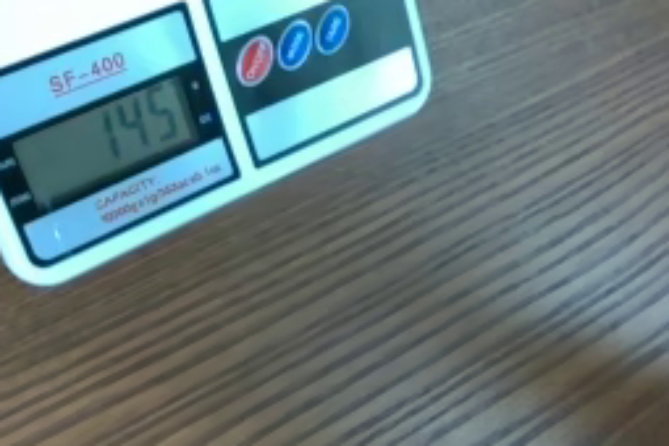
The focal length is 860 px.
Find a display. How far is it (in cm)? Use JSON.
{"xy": [90, 150], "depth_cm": 23.9}
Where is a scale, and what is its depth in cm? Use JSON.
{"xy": [158, 64], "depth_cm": 24.3}
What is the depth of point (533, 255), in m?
0.332
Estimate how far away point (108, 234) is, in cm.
24.6
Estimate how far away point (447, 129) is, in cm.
31.1
